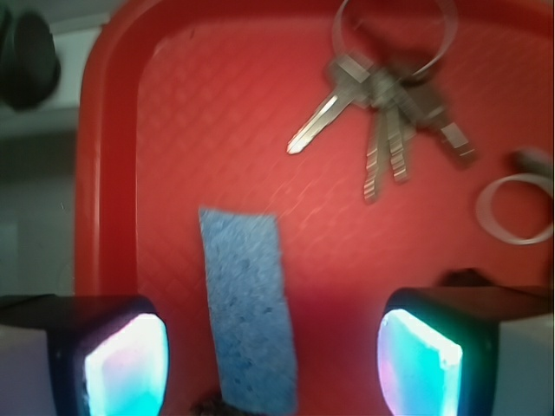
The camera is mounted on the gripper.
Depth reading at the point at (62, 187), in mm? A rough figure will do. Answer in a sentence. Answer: Measured from the camera, the point at (62, 187) is 139 millimetres away.
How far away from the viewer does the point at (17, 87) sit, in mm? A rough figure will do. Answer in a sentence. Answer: The point at (17, 87) has a depth from the camera of 119 millimetres.
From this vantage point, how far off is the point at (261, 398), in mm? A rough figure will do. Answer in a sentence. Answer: The camera sees the point at (261, 398) at a depth of 90 millimetres.
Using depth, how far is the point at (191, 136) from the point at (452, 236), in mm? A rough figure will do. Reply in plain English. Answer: Straight-line distance, the point at (191, 136) to the point at (452, 236): 120 millimetres.
